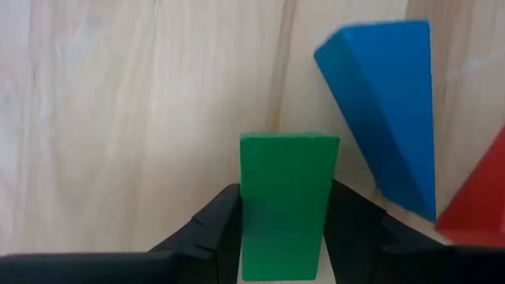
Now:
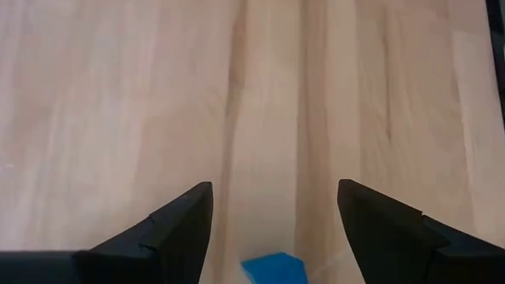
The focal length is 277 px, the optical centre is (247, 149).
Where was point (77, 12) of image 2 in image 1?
out of view
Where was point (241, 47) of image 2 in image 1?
out of view
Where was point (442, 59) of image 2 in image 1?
out of view
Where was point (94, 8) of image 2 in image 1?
out of view
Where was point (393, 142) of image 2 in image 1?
out of view
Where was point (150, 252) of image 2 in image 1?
on the gripper
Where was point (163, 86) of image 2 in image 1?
out of view
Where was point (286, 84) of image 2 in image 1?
out of view
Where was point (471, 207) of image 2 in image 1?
out of view
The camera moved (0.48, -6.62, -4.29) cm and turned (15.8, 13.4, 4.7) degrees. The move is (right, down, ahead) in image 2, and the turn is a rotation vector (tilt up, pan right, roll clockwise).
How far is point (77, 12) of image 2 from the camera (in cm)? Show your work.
Same point in image 1: out of view, so can't triangulate
Estimated depth ≈ 15.7 cm
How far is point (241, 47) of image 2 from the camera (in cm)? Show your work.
Same point in image 1: out of view, so can't triangulate
Estimated depth ≈ 17.8 cm
